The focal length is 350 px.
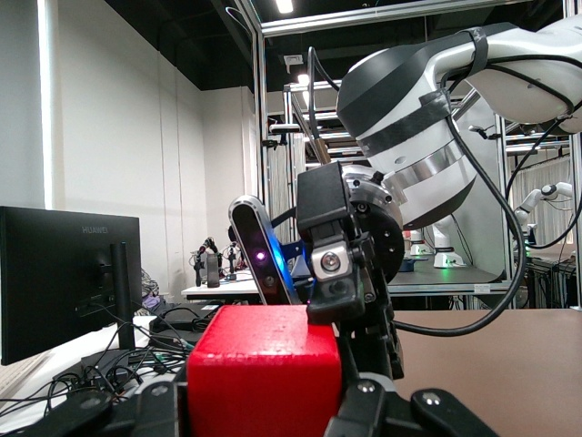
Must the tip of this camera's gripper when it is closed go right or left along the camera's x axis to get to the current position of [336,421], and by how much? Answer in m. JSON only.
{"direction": "right", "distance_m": 0.021}

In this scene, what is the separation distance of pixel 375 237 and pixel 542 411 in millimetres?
619

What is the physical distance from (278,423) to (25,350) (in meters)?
0.827

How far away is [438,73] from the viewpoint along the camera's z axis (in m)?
0.328

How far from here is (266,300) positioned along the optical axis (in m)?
0.207

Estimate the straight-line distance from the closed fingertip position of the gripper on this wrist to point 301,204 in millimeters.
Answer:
77

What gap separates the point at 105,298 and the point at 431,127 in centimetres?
96.9

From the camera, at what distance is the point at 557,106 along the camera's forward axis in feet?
1.247

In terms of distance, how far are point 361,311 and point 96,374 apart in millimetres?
810

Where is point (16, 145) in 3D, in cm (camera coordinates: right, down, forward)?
(-197.2, -55.0, 248.5)

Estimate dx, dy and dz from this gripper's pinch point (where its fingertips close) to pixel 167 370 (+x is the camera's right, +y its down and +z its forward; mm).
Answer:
(-294, 296, 682)

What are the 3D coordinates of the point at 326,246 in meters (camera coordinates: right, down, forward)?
(0.015, 0.011, 0.163)

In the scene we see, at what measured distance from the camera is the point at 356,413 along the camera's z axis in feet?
0.319

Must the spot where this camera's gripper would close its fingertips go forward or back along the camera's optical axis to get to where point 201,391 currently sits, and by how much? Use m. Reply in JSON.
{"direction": "back", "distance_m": 0.055}

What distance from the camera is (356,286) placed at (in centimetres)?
14.2

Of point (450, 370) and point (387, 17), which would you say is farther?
point (387, 17)

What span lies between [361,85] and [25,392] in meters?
0.915

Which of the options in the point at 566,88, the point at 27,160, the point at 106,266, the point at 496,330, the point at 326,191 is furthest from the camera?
the point at 27,160

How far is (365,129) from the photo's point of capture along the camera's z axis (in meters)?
0.337

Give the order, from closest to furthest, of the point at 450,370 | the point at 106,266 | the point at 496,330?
the point at 450,370
the point at 106,266
the point at 496,330

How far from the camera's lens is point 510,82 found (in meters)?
0.380

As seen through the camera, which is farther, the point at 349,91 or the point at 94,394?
the point at 349,91

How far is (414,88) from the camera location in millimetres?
316

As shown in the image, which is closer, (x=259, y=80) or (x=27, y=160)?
(x=259, y=80)

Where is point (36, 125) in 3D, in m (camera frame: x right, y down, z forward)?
(-1.881, -0.712, 2.554)

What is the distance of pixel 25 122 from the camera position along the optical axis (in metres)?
2.521

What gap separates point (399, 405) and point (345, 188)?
115 mm
